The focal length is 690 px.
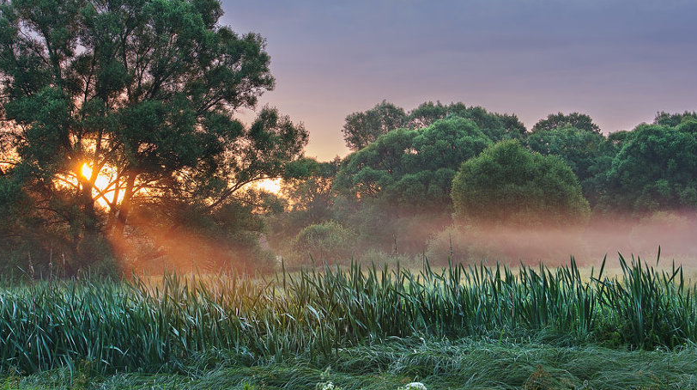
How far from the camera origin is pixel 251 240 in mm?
25403

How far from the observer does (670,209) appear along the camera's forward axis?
38.6 meters

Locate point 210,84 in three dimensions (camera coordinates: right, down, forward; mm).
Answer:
(-5096, -4093, 25700)

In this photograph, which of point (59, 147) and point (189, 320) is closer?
point (189, 320)

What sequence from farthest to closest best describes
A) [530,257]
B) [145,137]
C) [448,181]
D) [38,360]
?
[448,181] → [530,257] → [145,137] → [38,360]

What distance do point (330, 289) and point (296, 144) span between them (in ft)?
62.2

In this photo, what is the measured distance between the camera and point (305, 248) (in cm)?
3158

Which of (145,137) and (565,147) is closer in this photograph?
(145,137)

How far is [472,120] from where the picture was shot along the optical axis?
45325 mm

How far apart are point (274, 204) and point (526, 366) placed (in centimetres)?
2134

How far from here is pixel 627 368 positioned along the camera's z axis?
6.10 meters

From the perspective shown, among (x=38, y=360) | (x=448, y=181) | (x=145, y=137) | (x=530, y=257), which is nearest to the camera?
(x=38, y=360)

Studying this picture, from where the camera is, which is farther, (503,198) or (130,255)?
(503,198)

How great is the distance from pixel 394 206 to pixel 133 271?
31.7 metres

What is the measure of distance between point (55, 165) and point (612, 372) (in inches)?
802

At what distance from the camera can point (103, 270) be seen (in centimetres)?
2307

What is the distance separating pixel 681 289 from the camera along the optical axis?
8206mm

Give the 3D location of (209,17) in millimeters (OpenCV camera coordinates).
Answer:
(-5441, -6930, 27031)

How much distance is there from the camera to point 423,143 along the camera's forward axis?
40713mm

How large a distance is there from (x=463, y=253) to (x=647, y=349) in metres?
22.1

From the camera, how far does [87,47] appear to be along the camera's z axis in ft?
80.2

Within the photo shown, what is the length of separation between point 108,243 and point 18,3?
8.67 metres

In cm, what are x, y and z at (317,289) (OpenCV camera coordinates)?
(-38, 117, 857)
